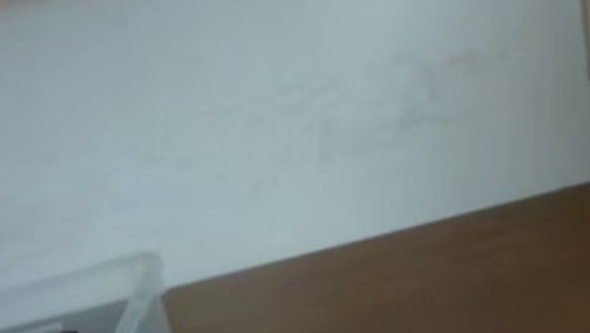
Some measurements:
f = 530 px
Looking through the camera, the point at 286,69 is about sixty centimetres away.
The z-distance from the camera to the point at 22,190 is sixty-five centimetres.
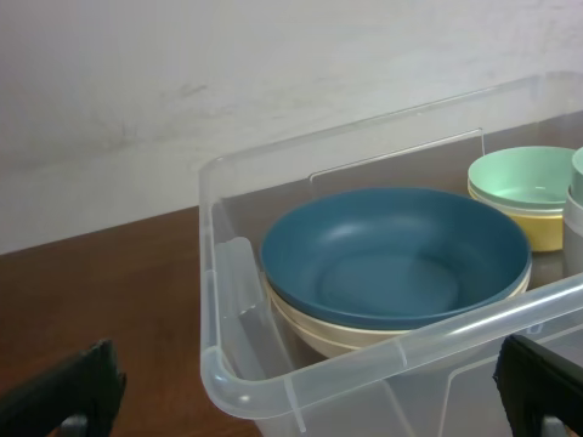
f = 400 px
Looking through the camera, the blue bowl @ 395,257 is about thirty-six centimetres away.
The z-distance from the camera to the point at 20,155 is fifty-seven centimetres.
